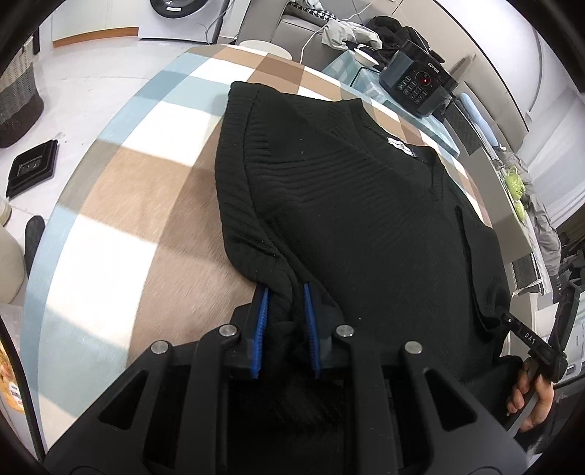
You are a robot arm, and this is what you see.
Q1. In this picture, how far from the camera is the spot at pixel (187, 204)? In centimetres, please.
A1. 14.3

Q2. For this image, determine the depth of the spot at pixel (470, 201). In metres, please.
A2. 0.324

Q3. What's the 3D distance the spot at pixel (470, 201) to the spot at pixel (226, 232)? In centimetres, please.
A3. 43.6

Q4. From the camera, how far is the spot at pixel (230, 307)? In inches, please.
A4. 5.0

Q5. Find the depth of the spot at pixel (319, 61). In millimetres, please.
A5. 1063

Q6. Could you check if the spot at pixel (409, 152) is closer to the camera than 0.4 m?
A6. Yes.

